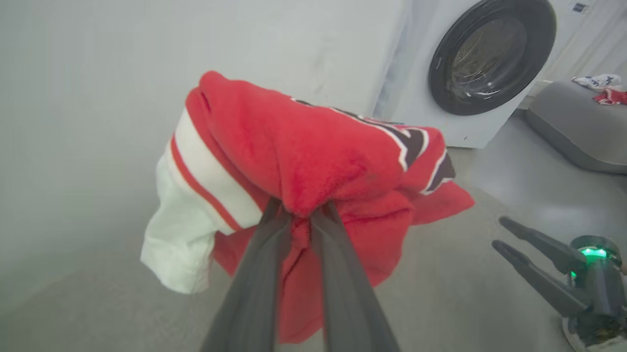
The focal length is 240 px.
| pixel (81, 218) camera range | 15 inches. |
| pixel (107, 108) depth from viewpoint | 14 inches. |
| nearest pick (pixel (484, 210), pixel (93, 21)) | Pixel (93, 21). |
| pixel (164, 127) distance to camera | 17 inches. |
| camera-to-pixel (481, 320) distance | 13 inches. |
| pixel (189, 81) camera depth | 16 inches. |
| point-to-point distance pixel (484, 210)–pixel (107, 108) | 28 inches. |
